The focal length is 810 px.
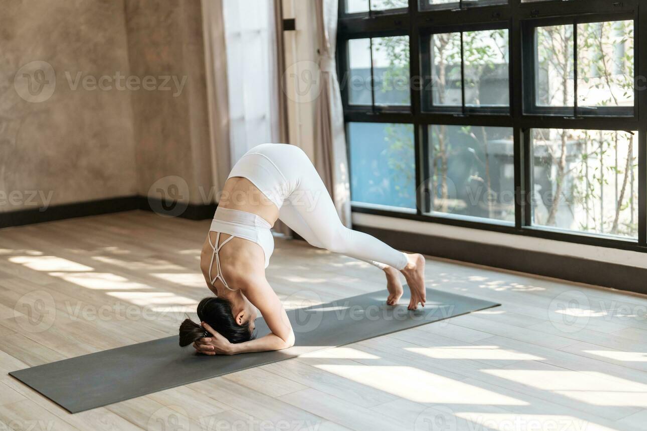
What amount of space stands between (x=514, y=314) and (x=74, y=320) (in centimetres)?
221

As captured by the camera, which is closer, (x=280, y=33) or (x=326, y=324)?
(x=326, y=324)

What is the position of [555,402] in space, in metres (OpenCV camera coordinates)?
(0.82, 0.66, 2.87)

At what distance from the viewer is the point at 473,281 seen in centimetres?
459

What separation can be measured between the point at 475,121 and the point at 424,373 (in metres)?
2.12

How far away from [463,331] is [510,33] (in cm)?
186

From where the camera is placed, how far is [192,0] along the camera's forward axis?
21.7 feet

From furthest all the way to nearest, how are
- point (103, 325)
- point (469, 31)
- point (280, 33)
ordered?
1. point (280, 33)
2. point (469, 31)
3. point (103, 325)

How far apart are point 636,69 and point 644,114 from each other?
9.0 inches

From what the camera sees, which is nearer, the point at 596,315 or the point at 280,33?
the point at 596,315

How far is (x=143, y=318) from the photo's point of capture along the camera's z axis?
417cm

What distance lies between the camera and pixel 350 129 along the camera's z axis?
5781mm

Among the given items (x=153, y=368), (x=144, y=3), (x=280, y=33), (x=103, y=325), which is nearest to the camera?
(x=153, y=368)

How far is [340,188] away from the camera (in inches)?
222

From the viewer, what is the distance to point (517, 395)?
294 cm

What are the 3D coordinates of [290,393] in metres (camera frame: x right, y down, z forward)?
(-0.12, 0.67, 3.08)

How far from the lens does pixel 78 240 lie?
6.24 meters

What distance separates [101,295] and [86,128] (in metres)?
3.00

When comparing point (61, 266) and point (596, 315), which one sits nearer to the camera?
point (596, 315)

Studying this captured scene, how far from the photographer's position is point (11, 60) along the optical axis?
6757 mm

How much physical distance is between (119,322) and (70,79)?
3.65m

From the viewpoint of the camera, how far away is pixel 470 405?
2.88 metres

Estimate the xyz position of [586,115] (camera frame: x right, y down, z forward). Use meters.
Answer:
(1.42, -0.54, 4.33)
